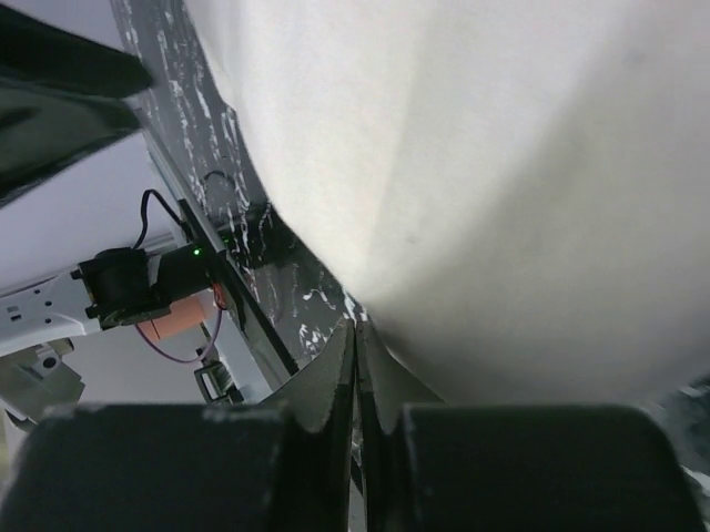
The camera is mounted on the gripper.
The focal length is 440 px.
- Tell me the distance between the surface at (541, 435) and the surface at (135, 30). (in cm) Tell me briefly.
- Just about 56.0 centimetres.
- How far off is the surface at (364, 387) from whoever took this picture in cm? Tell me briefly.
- Close to 8.8 centimetres.
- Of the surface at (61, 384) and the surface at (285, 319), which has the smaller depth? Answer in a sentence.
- The surface at (285, 319) is nearer the lens.
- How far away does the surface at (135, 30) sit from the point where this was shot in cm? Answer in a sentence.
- I'd say 45.5 centimetres.
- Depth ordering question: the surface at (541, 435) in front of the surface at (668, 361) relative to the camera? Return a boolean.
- True
